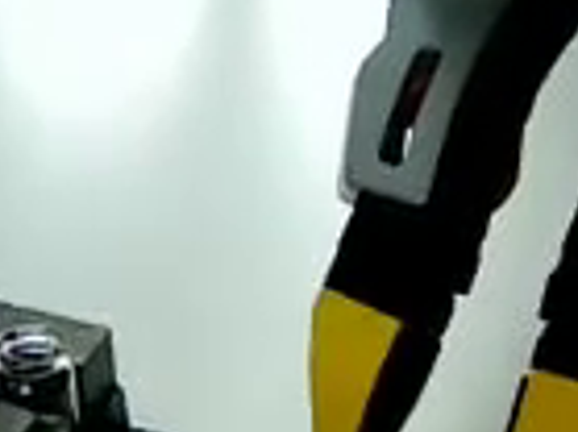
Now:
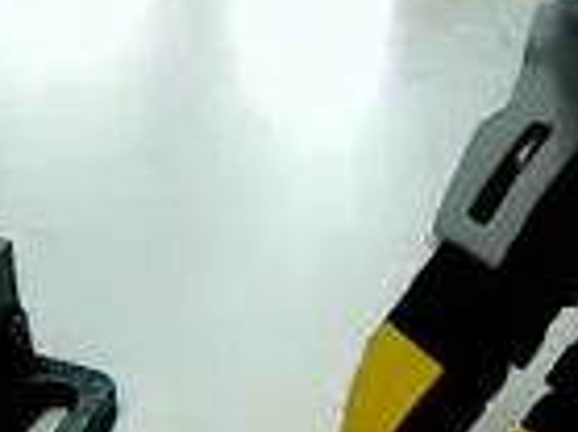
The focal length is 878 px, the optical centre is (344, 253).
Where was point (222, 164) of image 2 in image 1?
[287, 232]
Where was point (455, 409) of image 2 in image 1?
moved
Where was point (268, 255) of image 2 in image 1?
hidden
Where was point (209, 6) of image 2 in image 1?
[262, 65]
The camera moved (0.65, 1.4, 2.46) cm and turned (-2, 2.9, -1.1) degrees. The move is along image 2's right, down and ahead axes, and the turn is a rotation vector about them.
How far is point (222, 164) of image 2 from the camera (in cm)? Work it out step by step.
In image 1: (287, 232)
Lens distortion: small
Without the rotation = (287, 232) rotated by (2, -2.9, 1.1) degrees = (243, 200)
Parallax in y = 200 − 164 = 36 px
Pixels from centre = 200 − 253 = -53 px
Depth = (focal length × move down − pixels from centre × move ahead) ÷ parallax = (878 × 1.4 − (-53) × 2.46) ÷ 36 = (1229.2 − (-130.38)) ÷ 36 = 1359.58 ÷ 36 = 37.8 cm
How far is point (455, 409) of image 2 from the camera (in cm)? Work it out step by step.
In image 1: it moved, so can't triangulate
Depth ≈ 18.9 cm
